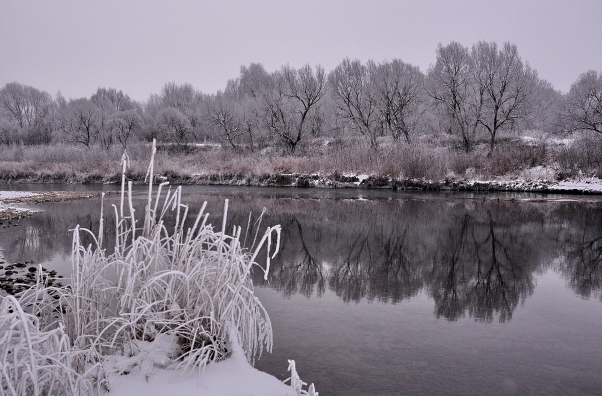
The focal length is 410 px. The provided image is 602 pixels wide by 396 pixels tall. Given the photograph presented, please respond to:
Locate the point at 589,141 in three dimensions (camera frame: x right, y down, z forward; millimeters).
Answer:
(15131, -2941, 21766)

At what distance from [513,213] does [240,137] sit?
40924 mm

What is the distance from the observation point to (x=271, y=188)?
2456 cm

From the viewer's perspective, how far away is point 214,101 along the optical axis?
53062mm

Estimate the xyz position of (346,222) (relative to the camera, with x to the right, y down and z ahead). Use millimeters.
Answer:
(1335, 707, 12172)

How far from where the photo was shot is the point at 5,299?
2338mm

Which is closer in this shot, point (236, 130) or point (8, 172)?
point (8, 172)

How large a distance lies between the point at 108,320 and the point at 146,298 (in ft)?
1.11

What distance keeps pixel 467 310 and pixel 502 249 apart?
404 centimetres

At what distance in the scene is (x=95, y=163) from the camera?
106 ft

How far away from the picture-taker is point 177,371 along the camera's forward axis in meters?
2.92

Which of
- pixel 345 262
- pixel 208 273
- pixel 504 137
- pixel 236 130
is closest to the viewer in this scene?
pixel 208 273

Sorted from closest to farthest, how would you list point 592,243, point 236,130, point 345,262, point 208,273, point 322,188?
point 208,273 < point 345,262 < point 592,243 < point 322,188 < point 236,130

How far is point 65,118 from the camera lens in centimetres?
5834

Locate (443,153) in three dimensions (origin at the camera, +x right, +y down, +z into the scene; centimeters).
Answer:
(841, -263, 2447)

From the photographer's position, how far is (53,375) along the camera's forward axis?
2.28 metres

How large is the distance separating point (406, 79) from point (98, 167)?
2574cm

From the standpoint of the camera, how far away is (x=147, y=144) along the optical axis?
48688 mm

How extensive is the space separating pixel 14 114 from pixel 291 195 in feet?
237

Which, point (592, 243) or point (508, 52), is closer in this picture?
point (592, 243)

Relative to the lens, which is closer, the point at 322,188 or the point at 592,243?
the point at 592,243

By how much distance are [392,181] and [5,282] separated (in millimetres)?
19574

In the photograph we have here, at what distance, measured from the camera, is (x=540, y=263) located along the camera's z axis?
757cm
